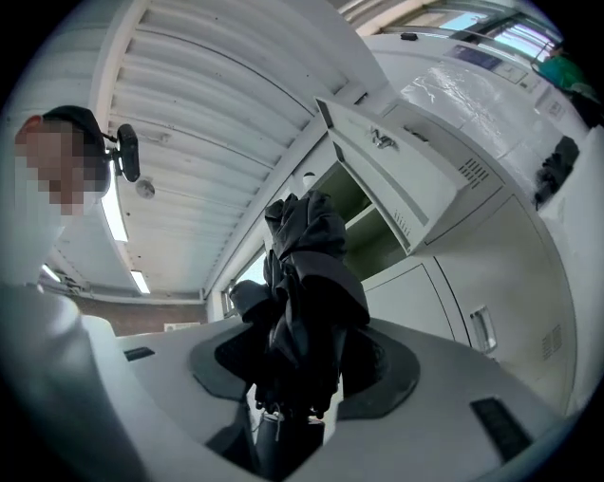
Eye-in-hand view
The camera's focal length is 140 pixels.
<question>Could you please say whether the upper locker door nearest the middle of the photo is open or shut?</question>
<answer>The upper locker door nearest the middle is open.</answer>
<question>what is distance between the spot at pixel (294, 148) and the spot at (308, 274)
[meters]</question>
<answer>1.58 metres.</answer>
<question>Camera-to-spot at (308, 274) range (meters)?</question>
<answer>0.09 metres.</answer>
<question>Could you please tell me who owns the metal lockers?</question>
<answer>I can't tell from the photo who owns the lockers.</answer>
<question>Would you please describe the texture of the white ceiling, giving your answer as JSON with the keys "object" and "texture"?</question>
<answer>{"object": "white ceiling", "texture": "ridged"}</answer>
